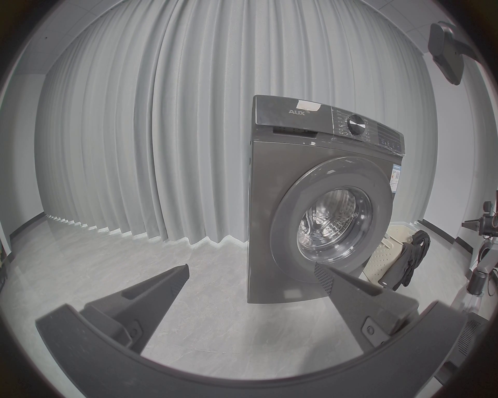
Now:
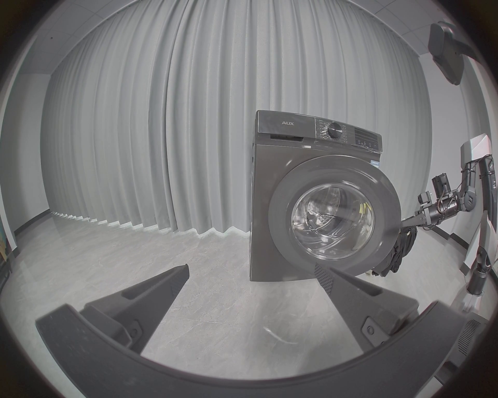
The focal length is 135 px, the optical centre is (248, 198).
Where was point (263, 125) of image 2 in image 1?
[263, 114]
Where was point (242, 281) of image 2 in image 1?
[238, 302]
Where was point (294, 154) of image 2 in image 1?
[302, 153]
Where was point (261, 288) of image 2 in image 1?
[260, 310]
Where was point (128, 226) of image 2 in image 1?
[117, 233]
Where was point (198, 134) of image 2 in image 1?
[188, 132]
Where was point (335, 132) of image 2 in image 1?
[356, 127]
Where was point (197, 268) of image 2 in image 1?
[188, 285]
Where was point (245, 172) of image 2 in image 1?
[242, 175]
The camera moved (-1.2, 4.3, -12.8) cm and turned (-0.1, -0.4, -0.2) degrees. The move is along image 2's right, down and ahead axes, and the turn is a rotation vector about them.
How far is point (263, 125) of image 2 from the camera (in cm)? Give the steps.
Same point in image 1: (263, 114)
Lens distortion: too large to triangulate
Estimated depth ≈ 42.8 cm
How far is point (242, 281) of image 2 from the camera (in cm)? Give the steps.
Same point in image 1: (238, 302)
Lens distortion: too large to triangulate
Estimated depth ≈ 70.9 cm
